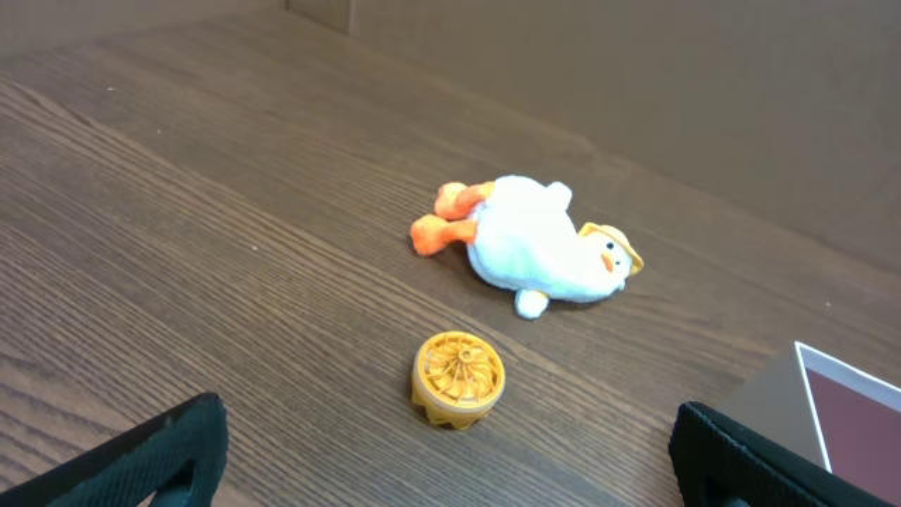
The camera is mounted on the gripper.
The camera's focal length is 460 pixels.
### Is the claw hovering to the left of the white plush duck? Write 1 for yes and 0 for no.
1

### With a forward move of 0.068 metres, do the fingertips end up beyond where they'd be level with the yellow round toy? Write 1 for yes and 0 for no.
0

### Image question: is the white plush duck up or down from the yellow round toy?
up

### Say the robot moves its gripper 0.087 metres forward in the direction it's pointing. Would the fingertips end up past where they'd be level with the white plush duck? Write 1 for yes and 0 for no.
0

